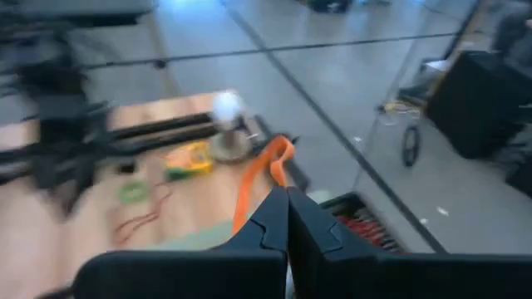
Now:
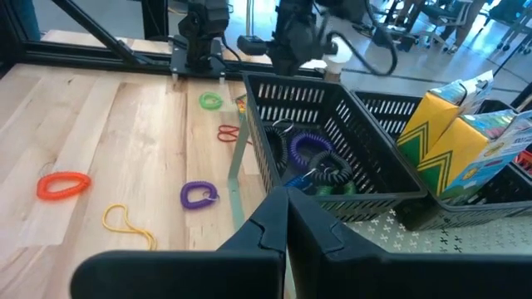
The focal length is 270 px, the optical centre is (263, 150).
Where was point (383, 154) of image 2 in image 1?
out of view
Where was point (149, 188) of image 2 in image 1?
out of view
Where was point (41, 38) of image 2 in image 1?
out of view
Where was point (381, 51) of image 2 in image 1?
[320, 19]
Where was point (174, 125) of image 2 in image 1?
[56, 251]
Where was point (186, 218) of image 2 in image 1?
out of view
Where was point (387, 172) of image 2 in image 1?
out of view
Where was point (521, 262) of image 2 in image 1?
on the gripper
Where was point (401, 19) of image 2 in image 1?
out of view
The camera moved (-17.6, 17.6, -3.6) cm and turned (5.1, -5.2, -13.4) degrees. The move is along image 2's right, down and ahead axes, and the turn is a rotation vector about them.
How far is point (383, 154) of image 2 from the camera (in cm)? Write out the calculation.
Same point in image 1: out of view, so can't triangulate
Estimated depth ~ 22.2 cm
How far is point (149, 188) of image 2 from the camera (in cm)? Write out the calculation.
Same point in image 1: out of view, so can't triangulate
Estimated depth ~ 38.8 cm
